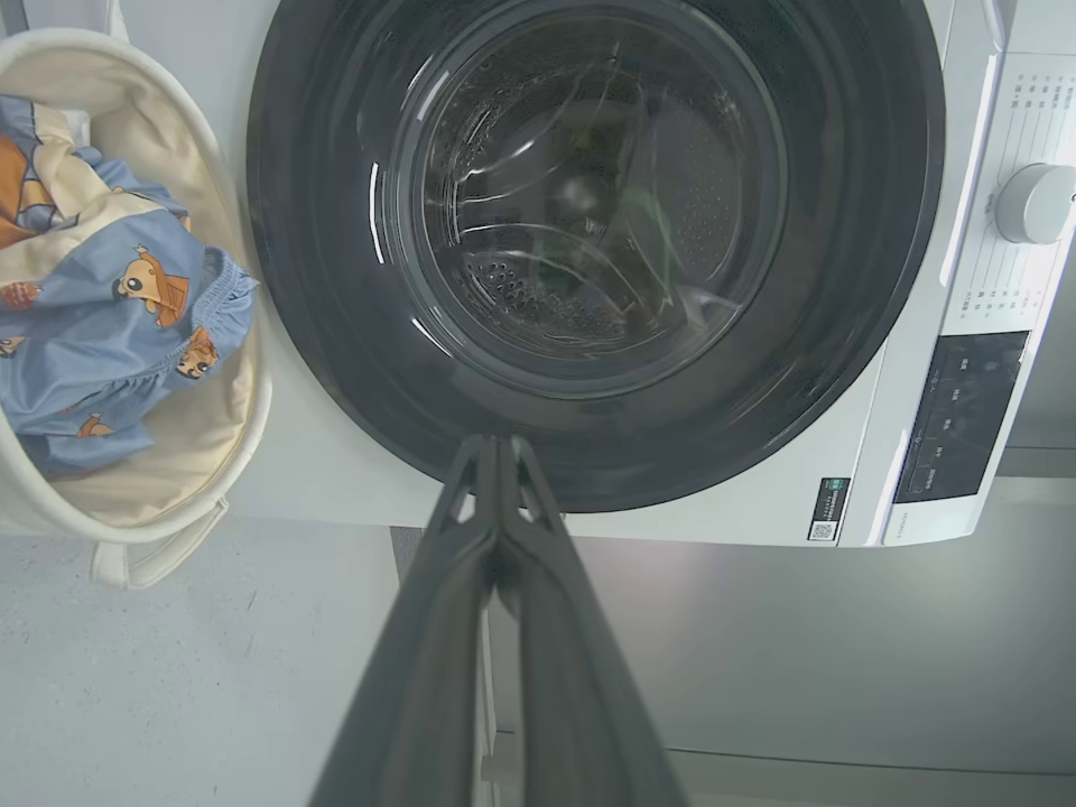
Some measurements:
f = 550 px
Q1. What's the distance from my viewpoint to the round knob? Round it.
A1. 14 inches

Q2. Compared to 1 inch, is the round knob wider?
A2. yep

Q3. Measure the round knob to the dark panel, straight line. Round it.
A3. 7 inches

